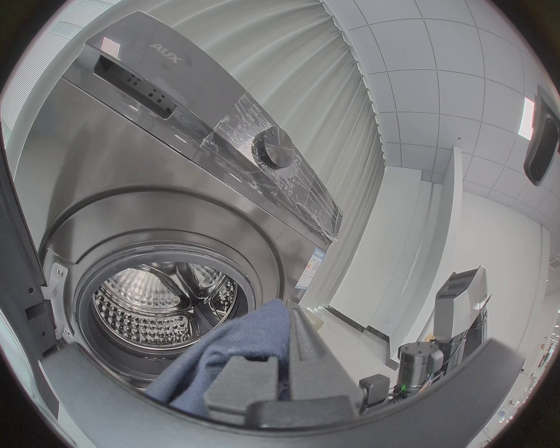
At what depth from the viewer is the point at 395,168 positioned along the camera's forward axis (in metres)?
2.38

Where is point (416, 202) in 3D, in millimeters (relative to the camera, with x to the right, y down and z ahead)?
(2316, -361, 2015)

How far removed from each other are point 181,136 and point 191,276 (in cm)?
47.7

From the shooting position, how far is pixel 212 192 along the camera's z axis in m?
0.17

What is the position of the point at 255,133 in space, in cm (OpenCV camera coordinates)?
(-3.2, -11.8, 17.7)

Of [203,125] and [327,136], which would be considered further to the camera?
[327,136]

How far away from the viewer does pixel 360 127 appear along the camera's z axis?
1428 millimetres

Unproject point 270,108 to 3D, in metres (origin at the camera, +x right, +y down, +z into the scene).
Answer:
(-0.051, -0.639, 0.709)

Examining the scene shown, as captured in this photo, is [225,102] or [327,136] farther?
[327,136]

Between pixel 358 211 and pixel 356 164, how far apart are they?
0.69 meters

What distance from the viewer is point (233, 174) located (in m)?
0.18

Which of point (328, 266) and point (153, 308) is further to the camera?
point (328, 266)

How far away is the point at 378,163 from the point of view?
2.14 metres

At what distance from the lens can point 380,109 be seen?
1543 millimetres

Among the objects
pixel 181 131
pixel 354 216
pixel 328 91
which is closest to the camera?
pixel 181 131

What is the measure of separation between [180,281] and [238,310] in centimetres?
27.3

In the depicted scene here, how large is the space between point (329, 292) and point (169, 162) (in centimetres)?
241.4

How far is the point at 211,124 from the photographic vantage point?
0.14 metres

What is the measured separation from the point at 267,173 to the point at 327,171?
1.14 m

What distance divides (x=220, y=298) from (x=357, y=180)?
5.954 feet

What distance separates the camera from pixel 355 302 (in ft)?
6.76

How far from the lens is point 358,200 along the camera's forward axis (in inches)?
71.91

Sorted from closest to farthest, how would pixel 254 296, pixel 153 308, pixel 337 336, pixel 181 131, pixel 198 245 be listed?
pixel 181 131
pixel 198 245
pixel 254 296
pixel 153 308
pixel 337 336
